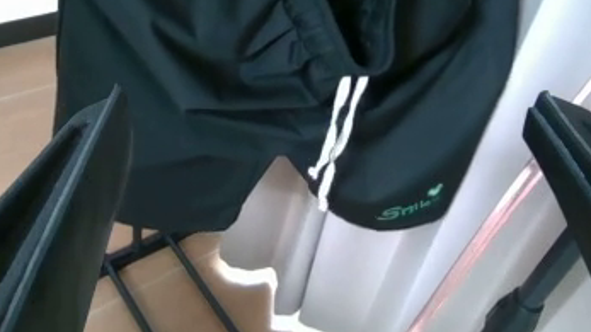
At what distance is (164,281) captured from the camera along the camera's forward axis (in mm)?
1371

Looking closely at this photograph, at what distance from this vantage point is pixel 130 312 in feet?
4.256

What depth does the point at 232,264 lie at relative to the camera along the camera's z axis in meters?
1.445

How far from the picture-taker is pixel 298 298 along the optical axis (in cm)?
128.8

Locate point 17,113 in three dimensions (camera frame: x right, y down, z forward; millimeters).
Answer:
(-861, -163, 1675)

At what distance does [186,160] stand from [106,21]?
0.189 m

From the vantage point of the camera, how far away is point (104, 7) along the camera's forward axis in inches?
16.77

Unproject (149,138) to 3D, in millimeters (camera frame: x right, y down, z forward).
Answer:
(-144, -27, 533)

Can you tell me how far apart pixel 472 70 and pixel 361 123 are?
162 millimetres

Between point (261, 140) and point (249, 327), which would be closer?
point (261, 140)

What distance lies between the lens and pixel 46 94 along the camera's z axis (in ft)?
5.769

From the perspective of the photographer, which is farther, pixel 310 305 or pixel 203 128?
pixel 310 305

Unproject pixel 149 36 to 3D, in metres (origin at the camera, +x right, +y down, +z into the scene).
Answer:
(-0.118, -0.103, 0.434)

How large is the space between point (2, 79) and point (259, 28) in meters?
1.606

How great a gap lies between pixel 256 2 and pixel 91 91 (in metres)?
0.168

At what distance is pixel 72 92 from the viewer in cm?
49.8

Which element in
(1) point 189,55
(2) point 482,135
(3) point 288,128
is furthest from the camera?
(2) point 482,135

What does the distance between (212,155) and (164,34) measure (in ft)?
0.593

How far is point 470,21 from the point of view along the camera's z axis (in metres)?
0.616

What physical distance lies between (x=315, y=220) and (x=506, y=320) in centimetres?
65.1

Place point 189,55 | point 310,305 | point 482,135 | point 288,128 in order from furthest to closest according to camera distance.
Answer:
point 310,305 → point 482,135 → point 288,128 → point 189,55

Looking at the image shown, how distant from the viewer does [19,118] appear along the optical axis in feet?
5.458

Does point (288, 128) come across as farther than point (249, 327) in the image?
No
